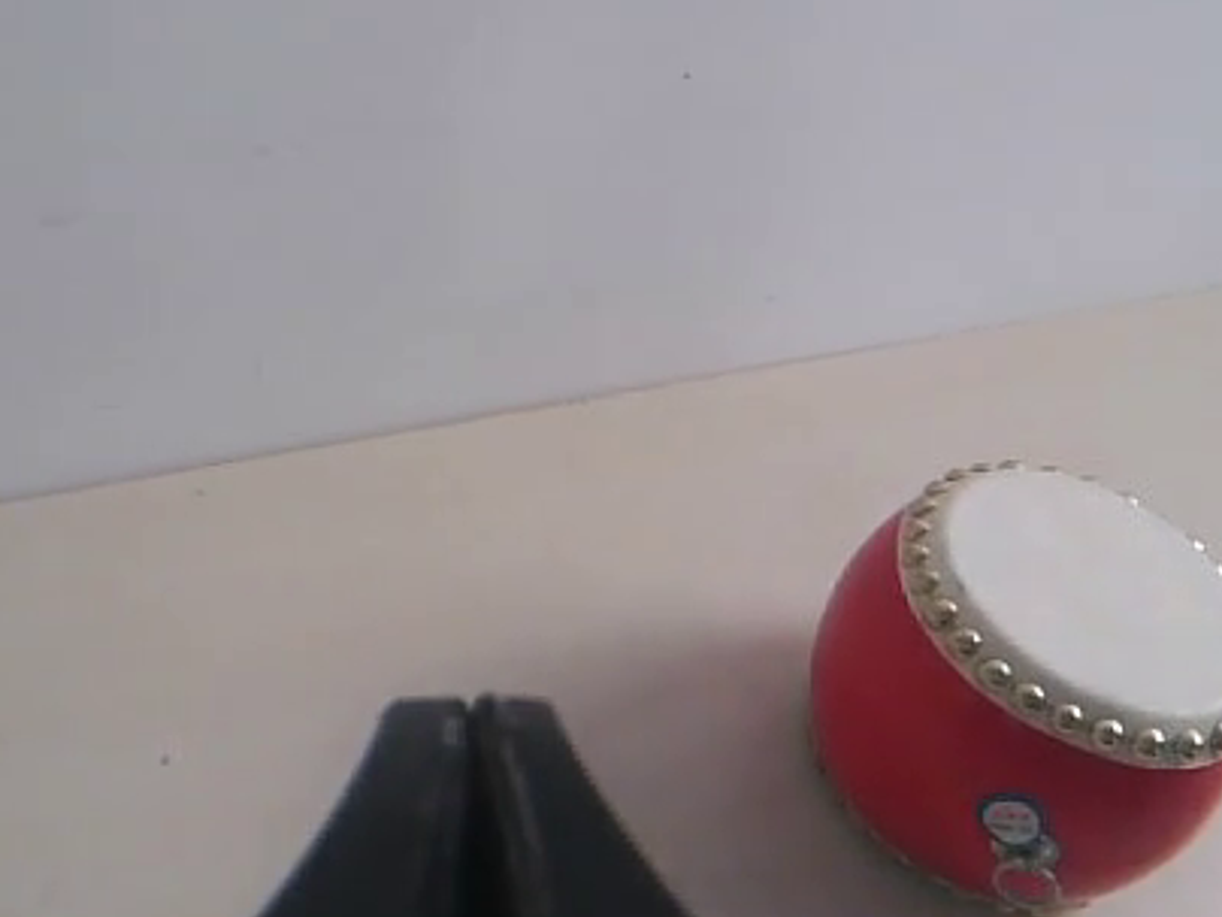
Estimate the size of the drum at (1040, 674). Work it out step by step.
True size ~ 14.9 cm
Edge pixels: (913, 866), (1151, 508)
Size in the image = sqrt((1151 - 913)**2 + (866 - 508)**2) = 430 px
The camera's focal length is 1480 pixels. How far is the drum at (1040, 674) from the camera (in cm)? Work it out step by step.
Depth = focal length * true size / size in the image = 1480 * 14.9 / 430 = 51.3 cm
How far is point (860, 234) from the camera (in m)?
0.688
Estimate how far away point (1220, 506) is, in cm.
71.6
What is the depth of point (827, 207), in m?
0.663
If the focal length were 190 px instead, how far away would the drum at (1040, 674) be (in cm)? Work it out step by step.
Depth = focal length * true size / size in the image = 190 * 14.9 / 430 = 6.6 cm
